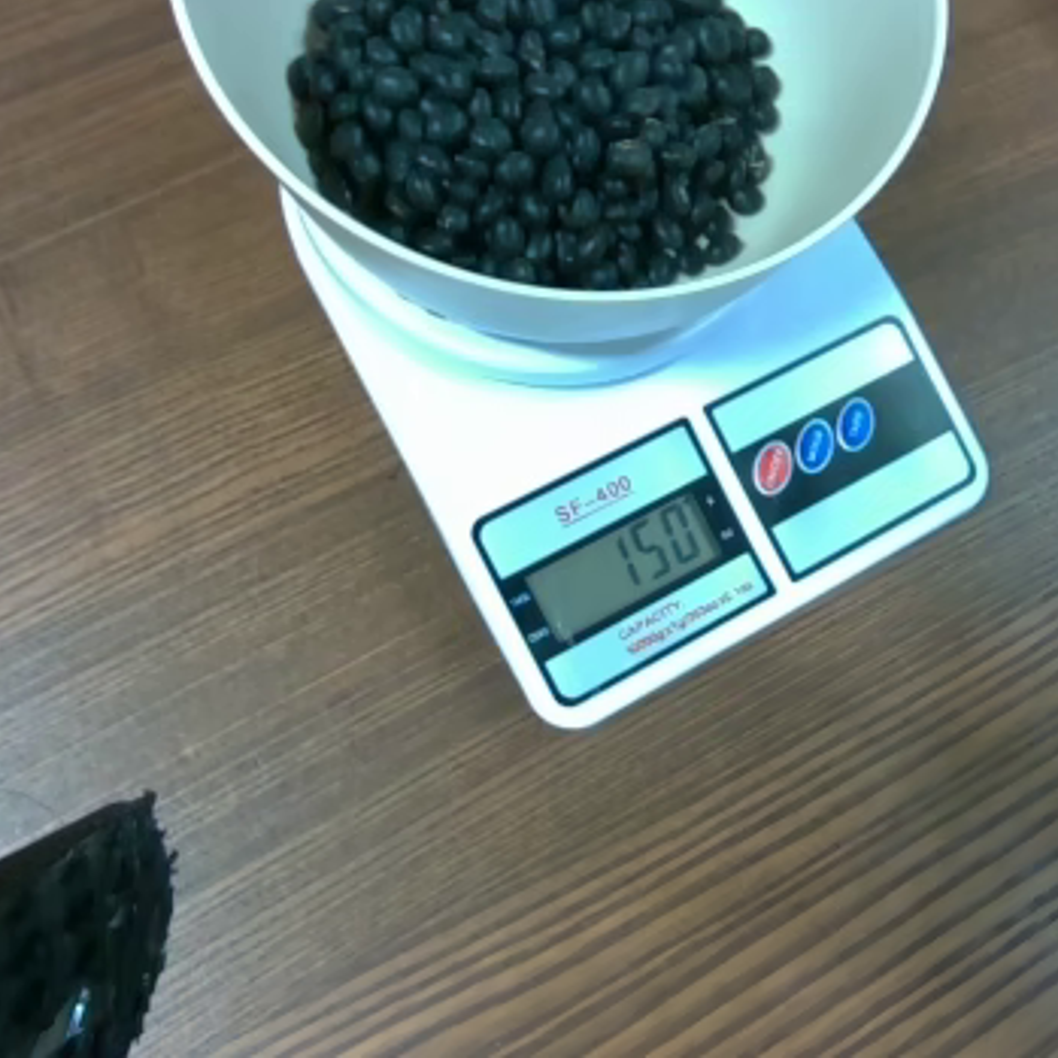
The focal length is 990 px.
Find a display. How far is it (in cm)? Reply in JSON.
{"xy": [662, 544], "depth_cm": 27.1}
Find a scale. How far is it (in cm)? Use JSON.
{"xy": [677, 480], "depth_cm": 27.3}
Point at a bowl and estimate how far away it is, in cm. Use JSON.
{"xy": [850, 16], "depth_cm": 25.2}
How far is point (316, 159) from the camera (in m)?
0.244
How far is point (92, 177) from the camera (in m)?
0.287
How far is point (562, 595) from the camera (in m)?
0.263
